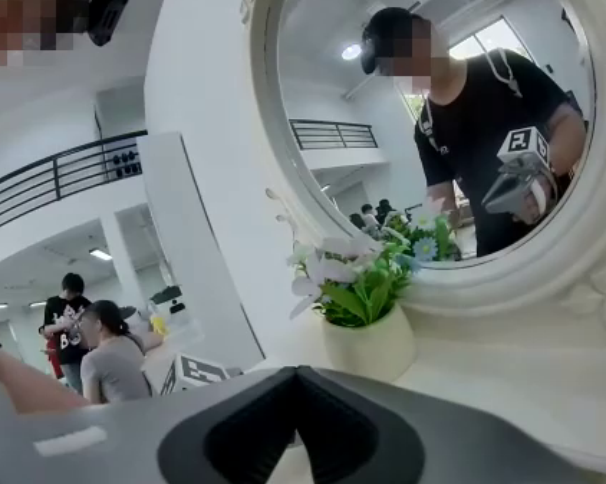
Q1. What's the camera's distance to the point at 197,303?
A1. 1044 millimetres.

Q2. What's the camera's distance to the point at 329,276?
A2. 216 millimetres.

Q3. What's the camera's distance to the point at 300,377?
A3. 91 millimetres.

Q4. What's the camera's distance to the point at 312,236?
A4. 391 millimetres.

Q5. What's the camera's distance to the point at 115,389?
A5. 644 millimetres.

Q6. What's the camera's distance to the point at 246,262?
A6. 819 millimetres.

